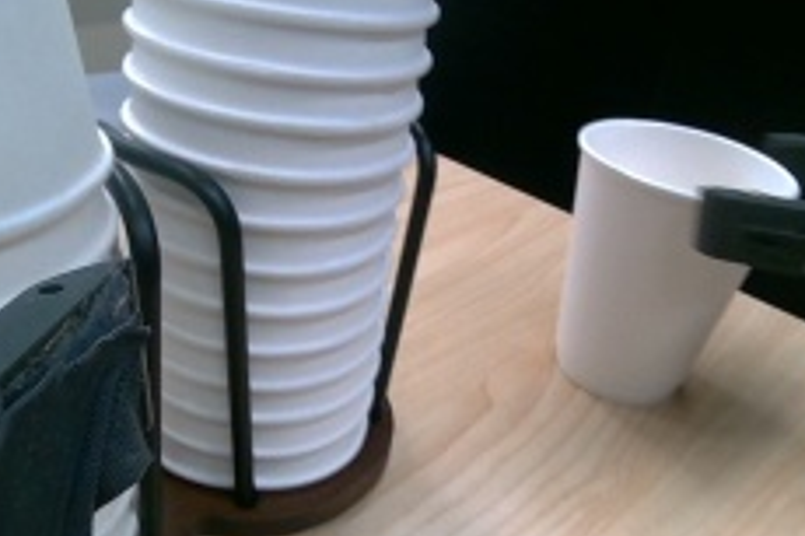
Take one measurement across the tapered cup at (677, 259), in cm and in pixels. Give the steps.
Real size: about 12.1 cm
Edge pixels: (662, 397), (692, 133)
Size in pixels = sqrt((692 - 662)^2 + (397 - 133)^2) = 266 px
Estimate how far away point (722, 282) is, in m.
0.31
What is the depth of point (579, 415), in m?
0.34
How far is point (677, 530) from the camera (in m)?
0.28
